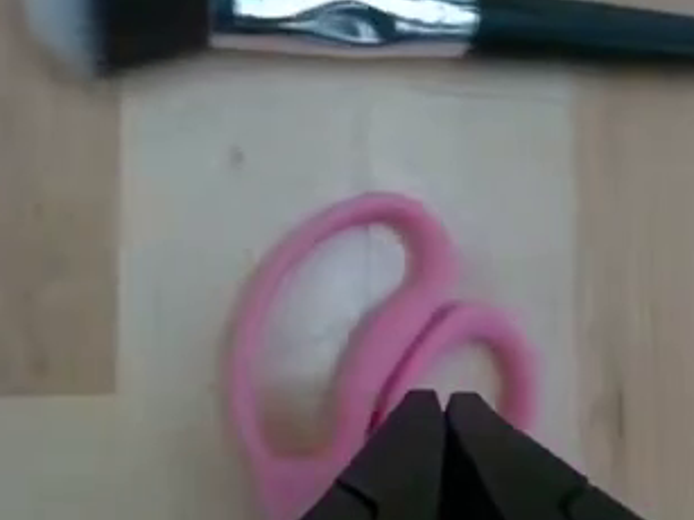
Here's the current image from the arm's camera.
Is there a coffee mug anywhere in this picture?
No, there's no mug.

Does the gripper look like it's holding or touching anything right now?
Its jaws look empty, though they overlap the scissors in view.

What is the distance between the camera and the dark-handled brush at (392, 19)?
0.133 m from the camera.

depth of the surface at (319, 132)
Somewhere near 0.134 m.

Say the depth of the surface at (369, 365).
About 0.132 m.

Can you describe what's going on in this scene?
A pair of scissors with pink handles lies on a light wooden surface, partly hidden by the black gripper at the bottom of the view. Across the top is a brush with a dark handle and a shiny metal collar. The picture is a little blurry.

